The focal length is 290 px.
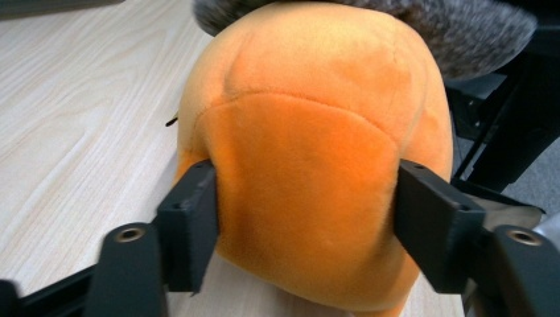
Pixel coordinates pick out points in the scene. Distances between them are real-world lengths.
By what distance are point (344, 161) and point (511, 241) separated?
1.63 inches

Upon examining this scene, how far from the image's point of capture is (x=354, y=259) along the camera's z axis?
0.089 m

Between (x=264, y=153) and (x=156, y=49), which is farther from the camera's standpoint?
(x=156, y=49)

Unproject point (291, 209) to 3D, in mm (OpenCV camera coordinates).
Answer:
(3, 15, 88)

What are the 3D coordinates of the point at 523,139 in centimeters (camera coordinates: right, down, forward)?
(31.3, -2.5, 36.5)

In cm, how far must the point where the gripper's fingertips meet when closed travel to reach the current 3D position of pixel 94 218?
11.3

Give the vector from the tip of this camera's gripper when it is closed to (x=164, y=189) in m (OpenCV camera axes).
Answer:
(-0.075, 0.010, 0.048)

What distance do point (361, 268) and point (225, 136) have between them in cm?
6.0

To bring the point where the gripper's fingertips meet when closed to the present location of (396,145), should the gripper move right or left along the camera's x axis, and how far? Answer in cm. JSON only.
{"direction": "right", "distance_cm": 2.6}

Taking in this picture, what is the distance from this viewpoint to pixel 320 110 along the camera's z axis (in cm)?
8.1

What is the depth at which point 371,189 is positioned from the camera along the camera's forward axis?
85 millimetres

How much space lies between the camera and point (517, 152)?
0.380 m

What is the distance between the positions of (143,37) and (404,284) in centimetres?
26.2

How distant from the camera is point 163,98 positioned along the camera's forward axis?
204mm

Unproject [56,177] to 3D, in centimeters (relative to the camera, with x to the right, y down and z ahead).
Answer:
(-12.4, 1.0, 15.8)

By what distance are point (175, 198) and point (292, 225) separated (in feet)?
0.118

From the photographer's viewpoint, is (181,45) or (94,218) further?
(181,45)

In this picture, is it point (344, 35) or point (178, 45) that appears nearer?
point (344, 35)

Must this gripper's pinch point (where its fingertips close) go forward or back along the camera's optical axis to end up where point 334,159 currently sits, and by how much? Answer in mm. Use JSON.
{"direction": "back", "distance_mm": 31}

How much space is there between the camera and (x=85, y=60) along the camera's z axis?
21.9 centimetres

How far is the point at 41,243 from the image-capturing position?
5.37 inches

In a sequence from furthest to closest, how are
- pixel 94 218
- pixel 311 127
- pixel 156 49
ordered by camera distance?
pixel 156 49 > pixel 94 218 > pixel 311 127

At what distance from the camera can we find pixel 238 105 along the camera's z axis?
0.280 feet

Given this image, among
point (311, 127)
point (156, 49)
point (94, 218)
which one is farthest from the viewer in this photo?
point (156, 49)

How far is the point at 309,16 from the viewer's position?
3.53 inches

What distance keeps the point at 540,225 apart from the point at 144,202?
0.341m

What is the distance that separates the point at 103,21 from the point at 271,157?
0.838 feet
